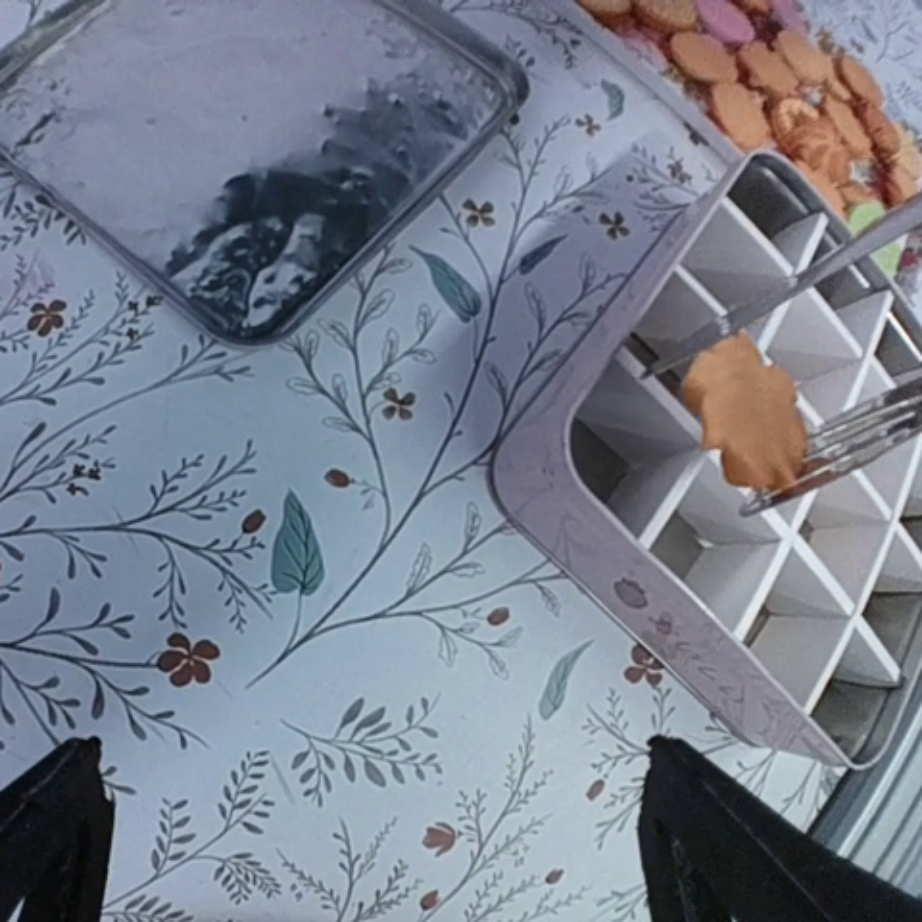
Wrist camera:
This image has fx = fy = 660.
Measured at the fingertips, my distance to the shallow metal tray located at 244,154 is 8.6 inches.
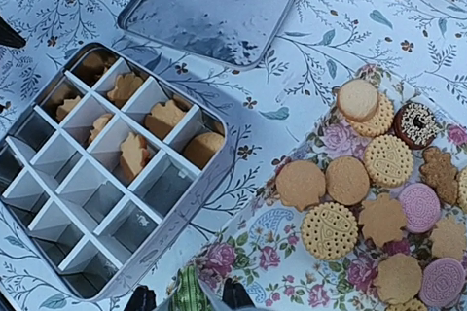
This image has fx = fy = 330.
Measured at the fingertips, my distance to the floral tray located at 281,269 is 7.1 inches.
